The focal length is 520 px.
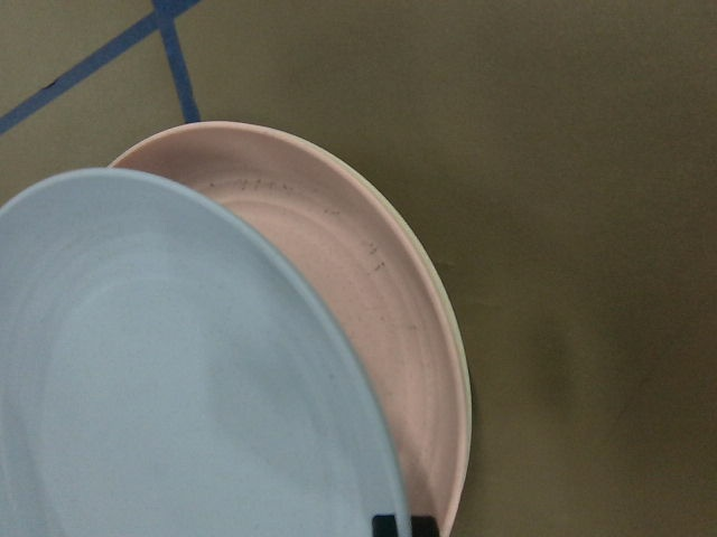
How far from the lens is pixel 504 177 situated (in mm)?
199

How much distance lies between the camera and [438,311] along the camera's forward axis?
0.584ft

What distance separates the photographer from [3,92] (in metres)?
0.321

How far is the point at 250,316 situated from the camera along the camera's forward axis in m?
0.189

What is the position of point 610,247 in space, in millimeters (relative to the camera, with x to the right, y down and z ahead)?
(90, -7, 186)

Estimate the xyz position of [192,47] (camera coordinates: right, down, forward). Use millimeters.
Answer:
(-84, -110, 258)

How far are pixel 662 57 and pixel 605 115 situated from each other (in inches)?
0.99

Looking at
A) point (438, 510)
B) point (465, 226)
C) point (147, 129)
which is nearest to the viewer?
point (438, 510)

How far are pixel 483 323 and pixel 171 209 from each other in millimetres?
125

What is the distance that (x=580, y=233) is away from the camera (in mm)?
189

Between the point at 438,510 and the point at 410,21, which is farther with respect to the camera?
the point at 410,21

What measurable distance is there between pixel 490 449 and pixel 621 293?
79 mm

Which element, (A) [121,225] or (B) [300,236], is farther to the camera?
(B) [300,236]

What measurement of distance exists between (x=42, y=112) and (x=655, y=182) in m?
0.325

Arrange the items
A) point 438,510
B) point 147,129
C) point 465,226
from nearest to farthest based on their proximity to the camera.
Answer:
point 438,510 → point 465,226 → point 147,129

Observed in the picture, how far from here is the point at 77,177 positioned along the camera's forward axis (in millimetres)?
184

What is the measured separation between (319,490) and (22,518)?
5.84 inches

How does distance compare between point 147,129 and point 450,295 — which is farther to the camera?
point 147,129

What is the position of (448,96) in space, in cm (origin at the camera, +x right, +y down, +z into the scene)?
(3.5, -6.8, 20.6)

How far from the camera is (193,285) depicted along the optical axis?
0.640 feet

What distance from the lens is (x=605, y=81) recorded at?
18.4 centimetres

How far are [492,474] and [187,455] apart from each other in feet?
0.397

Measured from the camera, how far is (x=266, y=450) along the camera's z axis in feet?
0.629
